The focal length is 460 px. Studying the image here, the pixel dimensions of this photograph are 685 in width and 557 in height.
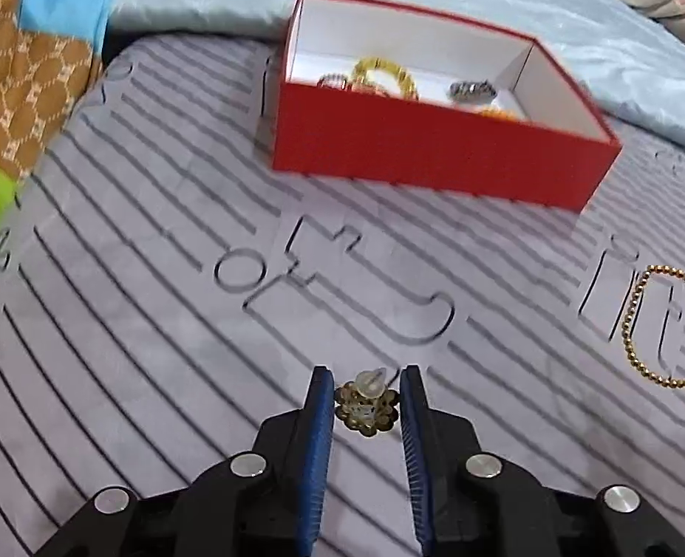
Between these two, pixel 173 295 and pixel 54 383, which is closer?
pixel 54 383

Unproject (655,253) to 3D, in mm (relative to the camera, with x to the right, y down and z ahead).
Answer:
(246, -17, 298)

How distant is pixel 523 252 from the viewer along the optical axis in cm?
26.9

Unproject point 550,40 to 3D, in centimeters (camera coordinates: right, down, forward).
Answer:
(25.1, -28.9, 45.8)

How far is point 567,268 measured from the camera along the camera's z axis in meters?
0.268

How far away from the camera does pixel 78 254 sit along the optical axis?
0.210m

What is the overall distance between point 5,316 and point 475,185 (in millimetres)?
289

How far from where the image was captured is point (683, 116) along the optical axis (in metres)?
0.450

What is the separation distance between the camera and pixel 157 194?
24.5cm

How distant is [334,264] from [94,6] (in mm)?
344

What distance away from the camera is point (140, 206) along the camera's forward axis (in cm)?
23.8

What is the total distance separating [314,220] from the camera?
255 mm

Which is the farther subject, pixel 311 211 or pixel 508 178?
pixel 508 178

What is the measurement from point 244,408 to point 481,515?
0.435ft

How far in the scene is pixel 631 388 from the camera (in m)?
0.220

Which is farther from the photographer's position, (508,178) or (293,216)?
(508,178)

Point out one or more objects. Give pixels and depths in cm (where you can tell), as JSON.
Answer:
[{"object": "striped grey cover", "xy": [106, 371], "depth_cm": 17.9}, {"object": "small gold flower earring", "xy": [364, 408], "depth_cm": 12.5}, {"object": "red box", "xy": [441, 160], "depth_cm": 27.0}, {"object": "gold bead bracelet", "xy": [679, 330]}]
